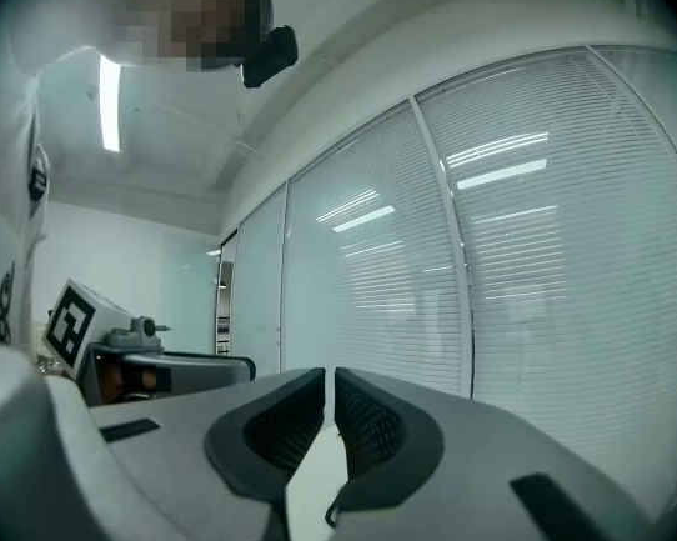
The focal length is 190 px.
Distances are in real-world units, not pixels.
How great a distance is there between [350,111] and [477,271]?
48.86 inches

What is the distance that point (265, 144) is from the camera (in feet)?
6.645

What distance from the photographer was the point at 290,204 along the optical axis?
4.411ft

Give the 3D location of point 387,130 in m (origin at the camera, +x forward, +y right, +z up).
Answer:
(0.863, 0.259, 0.741)

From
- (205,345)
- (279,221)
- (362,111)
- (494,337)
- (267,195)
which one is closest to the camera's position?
(494,337)

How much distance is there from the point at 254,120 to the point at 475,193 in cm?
251.8

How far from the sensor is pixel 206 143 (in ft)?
6.547

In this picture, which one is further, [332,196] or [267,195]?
[267,195]

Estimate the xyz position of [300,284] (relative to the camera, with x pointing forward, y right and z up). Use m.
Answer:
(1.116, -0.229, -0.082)

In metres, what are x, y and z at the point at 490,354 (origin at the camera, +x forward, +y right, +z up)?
(0.450, 0.463, -0.248)

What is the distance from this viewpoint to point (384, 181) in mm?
837

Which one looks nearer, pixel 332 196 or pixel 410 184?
pixel 410 184

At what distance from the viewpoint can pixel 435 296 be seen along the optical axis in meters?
0.614

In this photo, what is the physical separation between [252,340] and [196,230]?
2188 mm

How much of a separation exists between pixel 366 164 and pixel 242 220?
5.347ft

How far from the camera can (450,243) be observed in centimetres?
60.5

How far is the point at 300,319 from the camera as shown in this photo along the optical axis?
3.497 feet

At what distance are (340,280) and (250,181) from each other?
195.5 centimetres

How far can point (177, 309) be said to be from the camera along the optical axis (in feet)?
6.937

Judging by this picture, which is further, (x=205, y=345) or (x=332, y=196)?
(x=205, y=345)

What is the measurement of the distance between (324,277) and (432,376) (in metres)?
0.679

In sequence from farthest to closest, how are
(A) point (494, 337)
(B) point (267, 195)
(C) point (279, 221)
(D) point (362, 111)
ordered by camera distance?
(B) point (267, 195)
(C) point (279, 221)
(D) point (362, 111)
(A) point (494, 337)

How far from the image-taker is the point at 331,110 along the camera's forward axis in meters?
1.206
